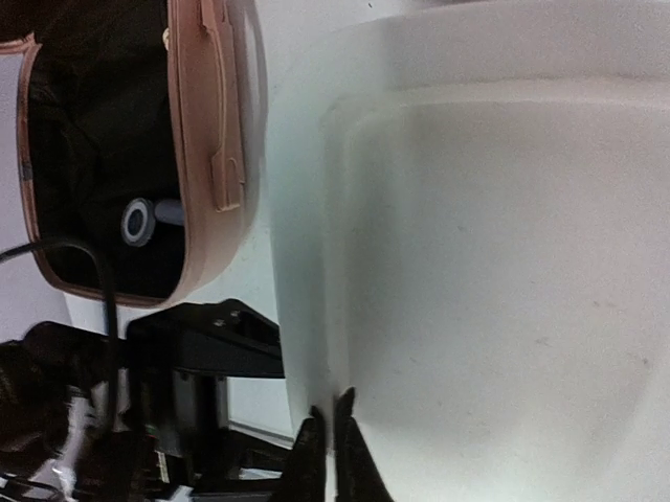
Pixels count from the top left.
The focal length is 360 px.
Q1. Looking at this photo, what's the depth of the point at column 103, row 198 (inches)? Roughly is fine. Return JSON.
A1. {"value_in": 19}

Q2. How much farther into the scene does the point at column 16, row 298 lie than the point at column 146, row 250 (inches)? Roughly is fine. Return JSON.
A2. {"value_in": 5}

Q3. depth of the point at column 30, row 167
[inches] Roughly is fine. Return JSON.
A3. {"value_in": 17}

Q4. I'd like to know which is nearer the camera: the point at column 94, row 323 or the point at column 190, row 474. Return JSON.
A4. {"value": "point at column 190, row 474"}

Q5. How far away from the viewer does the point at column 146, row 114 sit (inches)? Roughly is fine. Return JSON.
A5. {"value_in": 16}

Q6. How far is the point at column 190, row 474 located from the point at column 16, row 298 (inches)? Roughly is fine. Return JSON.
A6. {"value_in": 28}

